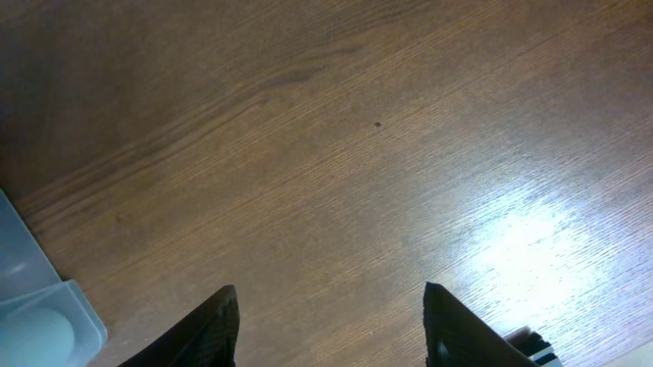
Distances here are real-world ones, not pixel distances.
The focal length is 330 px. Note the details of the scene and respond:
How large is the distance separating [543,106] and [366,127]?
16.4cm

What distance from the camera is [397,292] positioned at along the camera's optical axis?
1.026 ft

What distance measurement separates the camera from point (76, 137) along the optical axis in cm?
30.7

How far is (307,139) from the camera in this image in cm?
30.5

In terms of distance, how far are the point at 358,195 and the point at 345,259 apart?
0.203ft

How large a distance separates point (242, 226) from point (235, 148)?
7.4cm

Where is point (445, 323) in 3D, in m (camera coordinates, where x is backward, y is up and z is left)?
(-0.076, -0.033, -0.028)

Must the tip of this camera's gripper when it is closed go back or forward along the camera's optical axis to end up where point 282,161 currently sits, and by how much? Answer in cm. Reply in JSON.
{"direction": "forward", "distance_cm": 21.2}

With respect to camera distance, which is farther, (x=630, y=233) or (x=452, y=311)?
(x=630, y=233)

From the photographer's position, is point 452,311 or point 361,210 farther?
point 361,210

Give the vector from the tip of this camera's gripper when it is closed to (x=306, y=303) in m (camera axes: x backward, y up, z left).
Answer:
(-0.220, -0.080, 0.016)

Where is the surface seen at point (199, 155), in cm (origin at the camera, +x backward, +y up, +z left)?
(-30.7, 2.5, 11.5)

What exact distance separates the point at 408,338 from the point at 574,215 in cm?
19.5

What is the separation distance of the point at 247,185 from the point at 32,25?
0.804 ft

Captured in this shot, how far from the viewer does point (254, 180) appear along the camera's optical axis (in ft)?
1.010

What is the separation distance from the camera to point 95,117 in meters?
0.306

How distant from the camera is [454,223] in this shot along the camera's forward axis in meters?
0.309

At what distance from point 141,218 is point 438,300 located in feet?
0.998

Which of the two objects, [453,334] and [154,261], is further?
[154,261]

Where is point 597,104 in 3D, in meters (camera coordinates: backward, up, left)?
(-0.301, 0.072, -0.252)

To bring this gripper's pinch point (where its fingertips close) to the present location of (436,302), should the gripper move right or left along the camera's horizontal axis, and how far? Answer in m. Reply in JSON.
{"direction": "right", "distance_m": 0.029}

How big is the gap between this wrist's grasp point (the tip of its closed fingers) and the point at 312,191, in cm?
21.5

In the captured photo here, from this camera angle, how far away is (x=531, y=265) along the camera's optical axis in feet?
1.018

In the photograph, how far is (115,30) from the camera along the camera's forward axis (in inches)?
11.86

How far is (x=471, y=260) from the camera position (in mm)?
311
